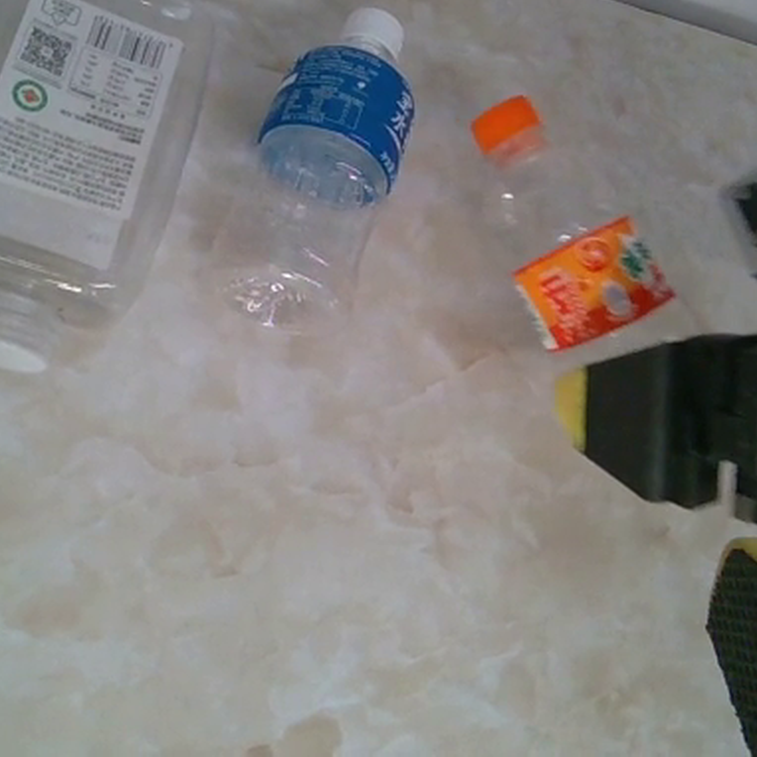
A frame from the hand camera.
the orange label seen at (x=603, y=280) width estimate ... 51 mm
